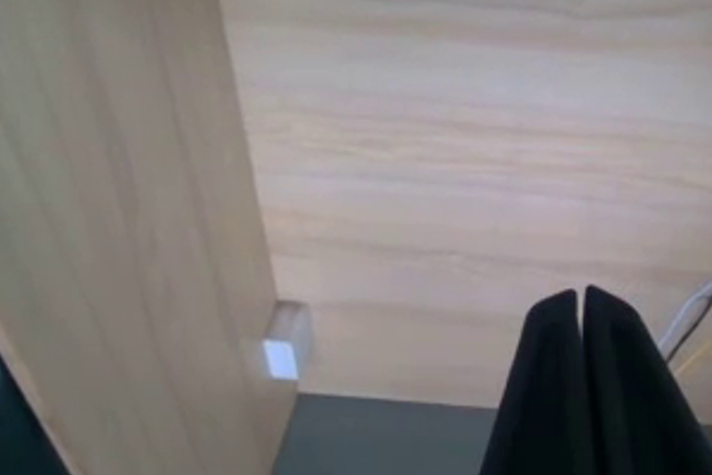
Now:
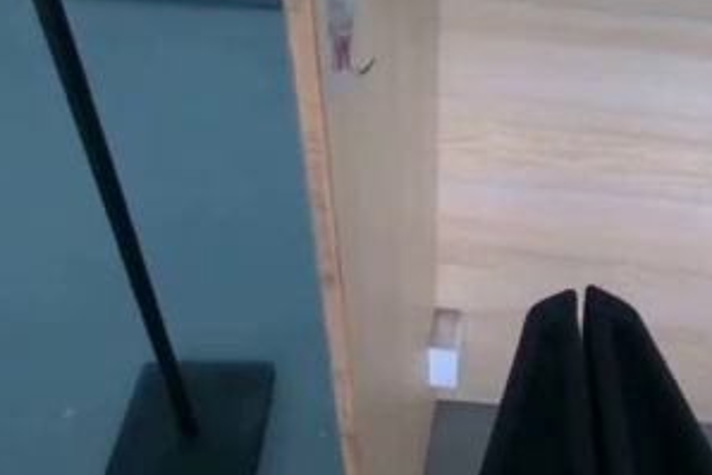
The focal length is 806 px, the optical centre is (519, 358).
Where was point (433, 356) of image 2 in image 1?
[269, 348]
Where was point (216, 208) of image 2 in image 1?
hidden
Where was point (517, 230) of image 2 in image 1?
[340, 220]
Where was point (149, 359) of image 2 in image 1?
hidden
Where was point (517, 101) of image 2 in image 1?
[314, 90]
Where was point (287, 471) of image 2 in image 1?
hidden
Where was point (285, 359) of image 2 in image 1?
hidden
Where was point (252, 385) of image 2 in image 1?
hidden
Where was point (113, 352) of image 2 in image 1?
out of view
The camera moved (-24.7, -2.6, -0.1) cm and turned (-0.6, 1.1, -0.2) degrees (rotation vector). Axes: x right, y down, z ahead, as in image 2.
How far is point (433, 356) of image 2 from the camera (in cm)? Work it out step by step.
Same point in image 1: (269, 348)
Lens distortion: small
Without the rotation = (269, 348) rotated by (0.6, -1.1, 0.2) degrees = (252, 339)
Shift in x = 252 - 433 = -181 px
Pixels from centre = 252 - 519 = -267 px
Depth = (focal length × move right - pixels from centre × move ahead) / shift = (806 × (-24.7) - (-267) × (-0.1)) / (-181) = (-19908.2 - 26.7) / (-181) = -19934.9 / (-181) = 110.1 cm
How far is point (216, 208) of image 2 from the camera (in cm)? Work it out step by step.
Same point in image 1: hidden, so can't triangulate
Estimated depth ≈ 152.7 cm
